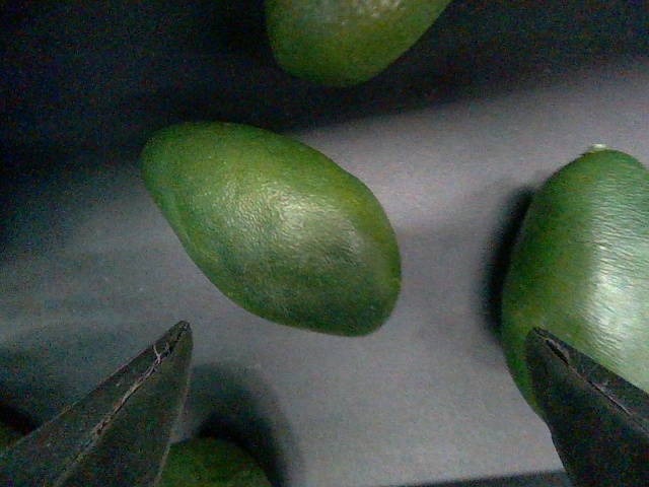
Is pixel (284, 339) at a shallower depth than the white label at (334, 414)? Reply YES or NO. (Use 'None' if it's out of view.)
None
Find which of the avocado at (275, 227) and pixel (226, 392) lies farther from the camera. (Use 'None' if it's out of view.)
pixel (226, 392)
